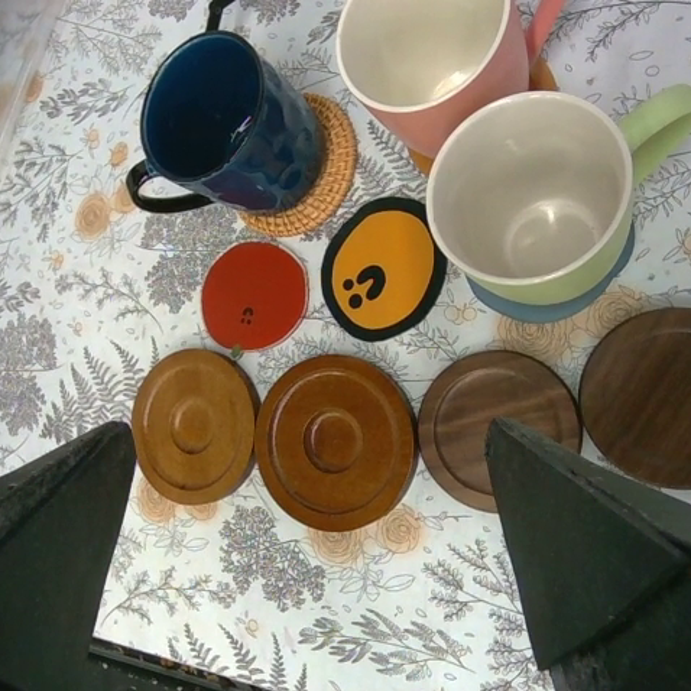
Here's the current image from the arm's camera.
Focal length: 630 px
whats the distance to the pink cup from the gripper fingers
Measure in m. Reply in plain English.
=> The distance separating the pink cup from the fingertips is 0.283m.
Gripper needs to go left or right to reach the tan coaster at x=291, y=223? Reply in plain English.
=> From the hand's current position, the tan coaster at x=291, y=223 is to the left.
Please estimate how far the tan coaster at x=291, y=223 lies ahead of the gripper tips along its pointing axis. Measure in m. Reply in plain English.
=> Depth-wise, along the approach, the tan coaster at x=291, y=223 lies in front of the fingers by 0.257m.
